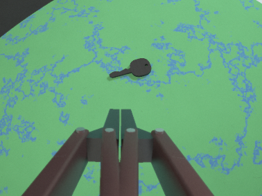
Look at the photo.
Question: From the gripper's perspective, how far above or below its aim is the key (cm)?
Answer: Up 2.1 centimetres

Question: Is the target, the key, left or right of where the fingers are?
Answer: Right

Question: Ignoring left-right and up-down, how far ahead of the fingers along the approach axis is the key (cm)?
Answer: About 11.7 centimetres

